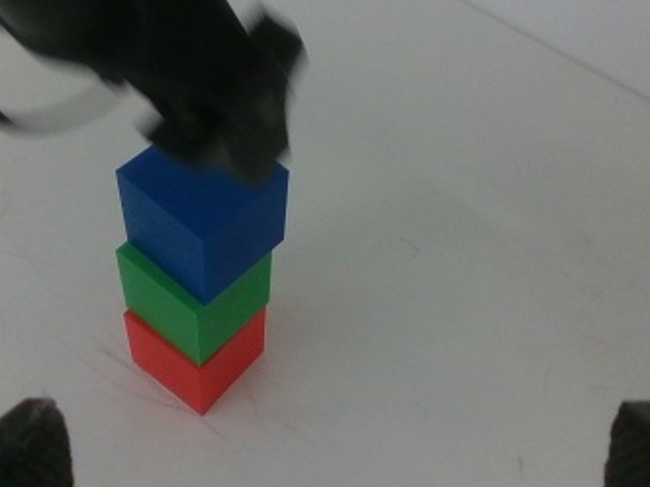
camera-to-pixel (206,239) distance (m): 0.338
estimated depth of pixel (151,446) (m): 0.451
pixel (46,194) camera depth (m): 0.528
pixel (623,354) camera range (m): 0.512
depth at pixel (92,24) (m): 0.239
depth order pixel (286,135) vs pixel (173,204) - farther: pixel (173,204)
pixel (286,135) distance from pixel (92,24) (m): 0.076
